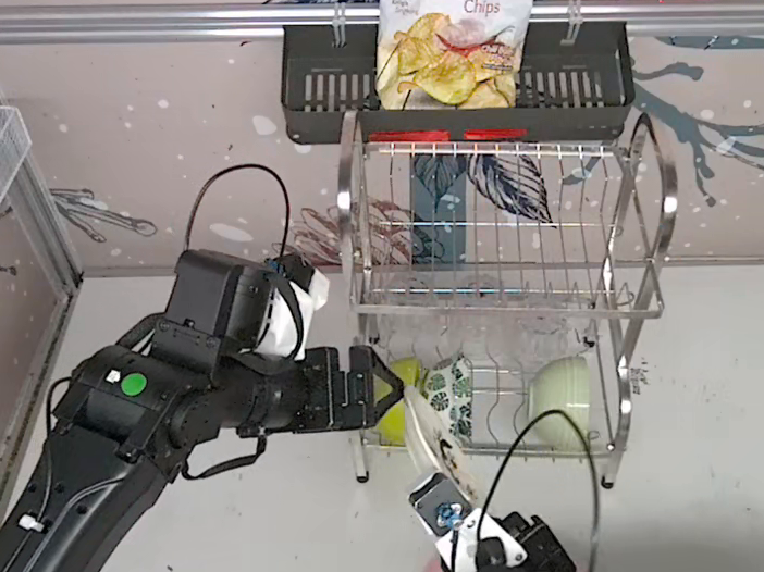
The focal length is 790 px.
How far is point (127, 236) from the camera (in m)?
1.229
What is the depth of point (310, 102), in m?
0.951
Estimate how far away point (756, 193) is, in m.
1.180
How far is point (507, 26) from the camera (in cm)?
87.8
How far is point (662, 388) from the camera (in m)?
1.093
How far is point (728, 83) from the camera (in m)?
1.049
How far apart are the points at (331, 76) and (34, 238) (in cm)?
54.1
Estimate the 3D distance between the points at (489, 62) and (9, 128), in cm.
54.8
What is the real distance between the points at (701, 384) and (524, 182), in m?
0.387
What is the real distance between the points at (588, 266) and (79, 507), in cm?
77.2
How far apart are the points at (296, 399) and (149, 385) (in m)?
0.153
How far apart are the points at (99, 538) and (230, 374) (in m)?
0.154
